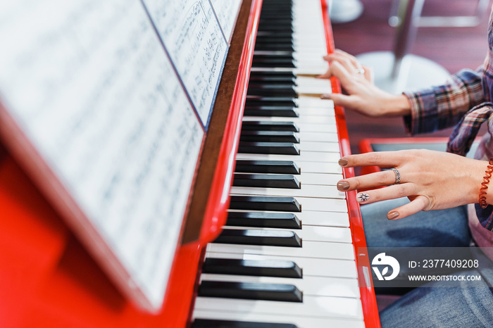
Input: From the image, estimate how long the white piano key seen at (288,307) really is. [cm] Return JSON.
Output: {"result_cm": 14.5}
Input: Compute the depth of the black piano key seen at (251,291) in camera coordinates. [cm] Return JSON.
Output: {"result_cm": 42.1}
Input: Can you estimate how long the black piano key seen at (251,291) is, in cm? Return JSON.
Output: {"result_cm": 9.2}
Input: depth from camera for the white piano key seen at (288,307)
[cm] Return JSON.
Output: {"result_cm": 41.6}
